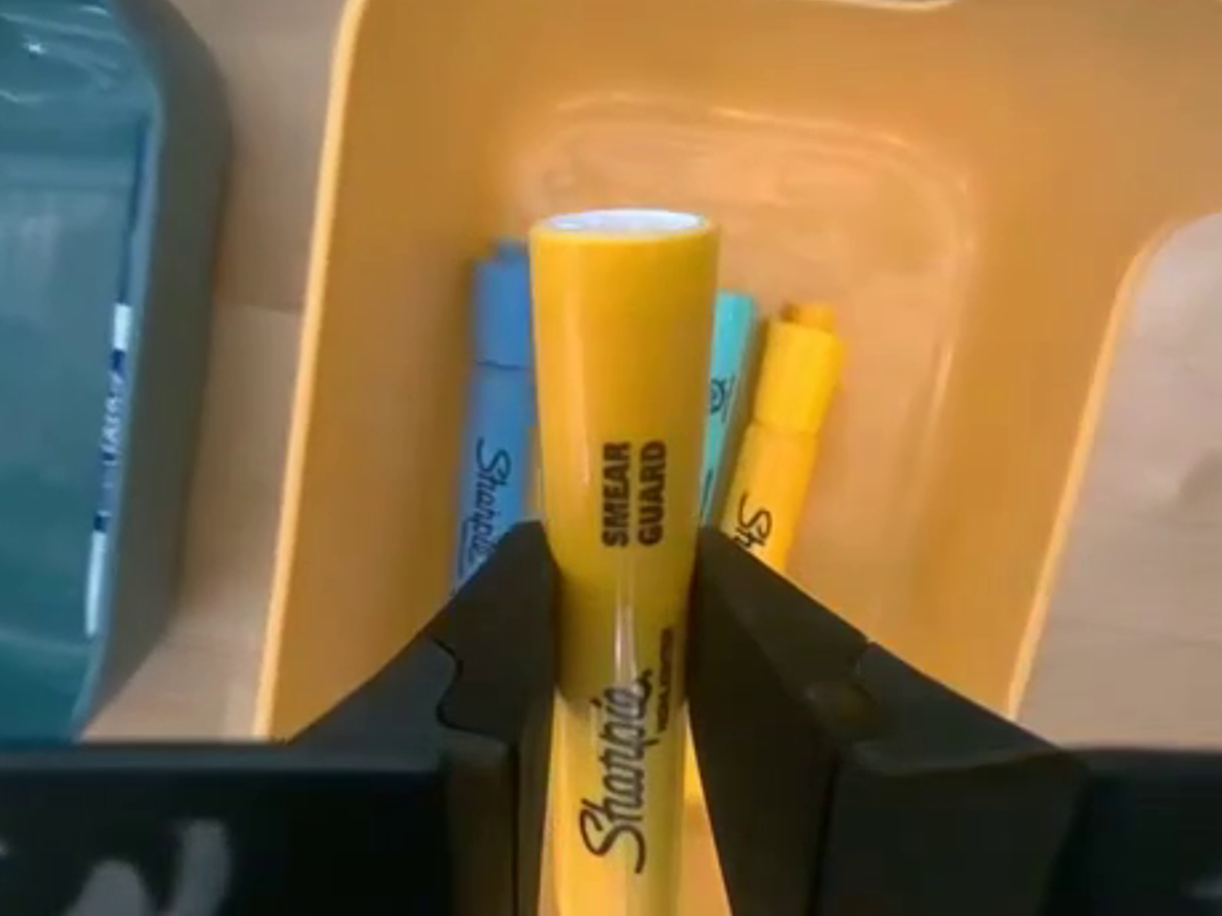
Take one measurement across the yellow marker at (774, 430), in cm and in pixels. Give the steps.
Real size ≈ 1.6 cm
Edge pixels: (749, 424), (816, 441)
Size in pixels = √((816 − 749)² + (441 − 424)²) = 69 px
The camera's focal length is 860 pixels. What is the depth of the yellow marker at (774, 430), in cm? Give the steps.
Depth = focal length × real size ÷ size in pixels = 860 × 1.6 ÷ 69 = 19.9 cm
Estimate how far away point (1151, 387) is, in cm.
20.0
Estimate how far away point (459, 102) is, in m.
0.174
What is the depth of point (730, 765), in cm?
8.3
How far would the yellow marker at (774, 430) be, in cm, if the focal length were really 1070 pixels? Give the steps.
Depth = focal length × real size ÷ size in pixels = 1070 × 1.6 ÷ 69 = 24.8 cm
